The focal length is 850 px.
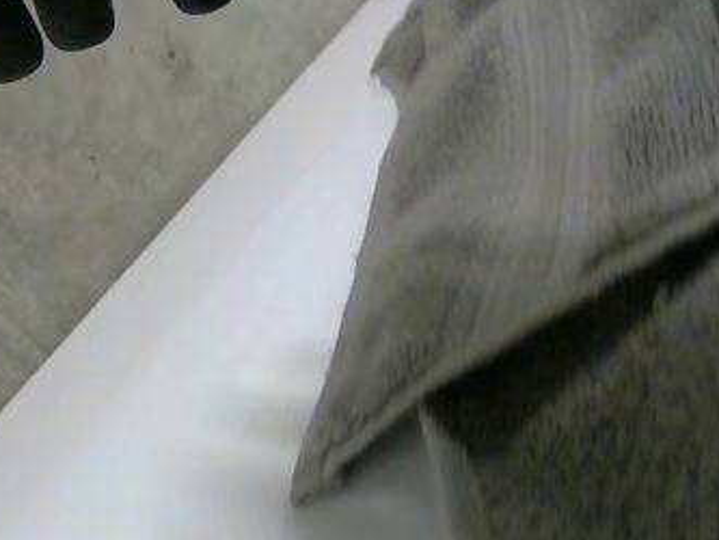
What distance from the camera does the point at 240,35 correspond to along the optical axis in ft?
2.02

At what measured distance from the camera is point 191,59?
591mm

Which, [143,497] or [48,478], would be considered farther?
[48,478]

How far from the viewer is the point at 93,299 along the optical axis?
53.8 centimetres

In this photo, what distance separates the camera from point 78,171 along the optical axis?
0.54 meters

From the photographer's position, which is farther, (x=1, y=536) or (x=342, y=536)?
(x=1, y=536)

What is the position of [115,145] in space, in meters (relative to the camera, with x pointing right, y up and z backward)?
(-0.162, 0.083, -0.554)

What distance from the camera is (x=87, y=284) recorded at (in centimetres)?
53.7

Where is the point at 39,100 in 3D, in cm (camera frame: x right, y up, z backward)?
(-20.4, 10.8, -52.6)

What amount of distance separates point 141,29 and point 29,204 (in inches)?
5.76

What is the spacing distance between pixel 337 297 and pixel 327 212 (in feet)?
0.26

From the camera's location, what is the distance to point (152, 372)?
1.202ft

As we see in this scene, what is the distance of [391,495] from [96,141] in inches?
16.49

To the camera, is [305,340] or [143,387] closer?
[305,340]

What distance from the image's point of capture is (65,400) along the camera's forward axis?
42.2 cm

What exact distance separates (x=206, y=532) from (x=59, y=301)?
1.077 ft

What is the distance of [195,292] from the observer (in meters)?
0.41

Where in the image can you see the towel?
(573, 167)
